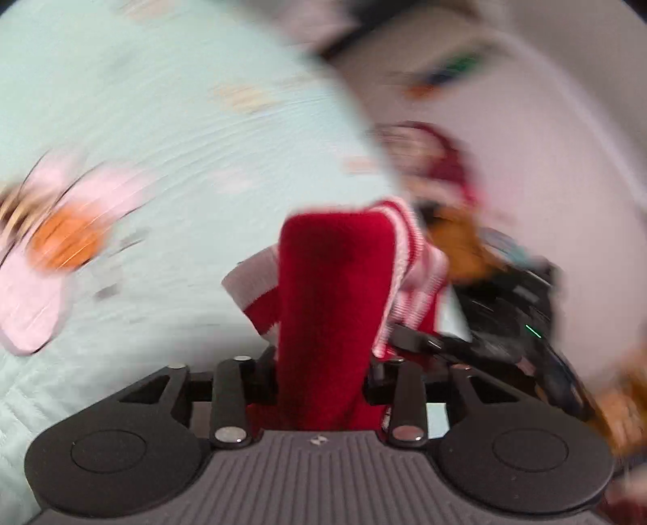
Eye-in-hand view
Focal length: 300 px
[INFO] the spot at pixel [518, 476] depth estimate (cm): 4.0
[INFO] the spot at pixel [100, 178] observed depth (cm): 22.9
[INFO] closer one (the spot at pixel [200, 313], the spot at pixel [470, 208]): spot at pixel [200, 313]
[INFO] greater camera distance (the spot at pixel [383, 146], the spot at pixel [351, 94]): spot at pixel [351, 94]
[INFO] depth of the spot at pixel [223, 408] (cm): 7.1
